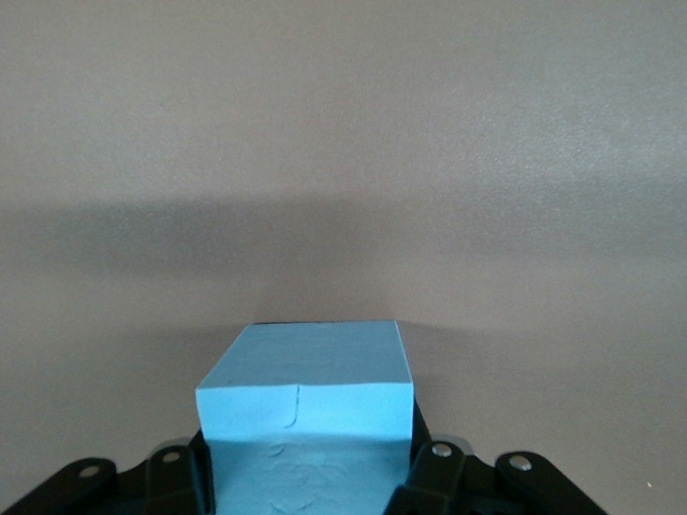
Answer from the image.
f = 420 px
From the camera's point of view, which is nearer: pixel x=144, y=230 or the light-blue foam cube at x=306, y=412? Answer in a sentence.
That's the light-blue foam cube at x=306, y=412.
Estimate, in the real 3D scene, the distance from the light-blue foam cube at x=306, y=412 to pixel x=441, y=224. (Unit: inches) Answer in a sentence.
The distance is about 3.4 in.
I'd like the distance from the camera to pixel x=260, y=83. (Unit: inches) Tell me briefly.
Roughly 6.2 in.
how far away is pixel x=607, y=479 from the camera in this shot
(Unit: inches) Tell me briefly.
Estimated at 6.8 in.
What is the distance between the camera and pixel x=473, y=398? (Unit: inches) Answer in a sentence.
That's 6.7 in.
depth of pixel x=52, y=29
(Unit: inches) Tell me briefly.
Close to 6.3 in.
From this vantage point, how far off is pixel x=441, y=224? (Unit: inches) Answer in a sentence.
Its depth is about 6.3 in.
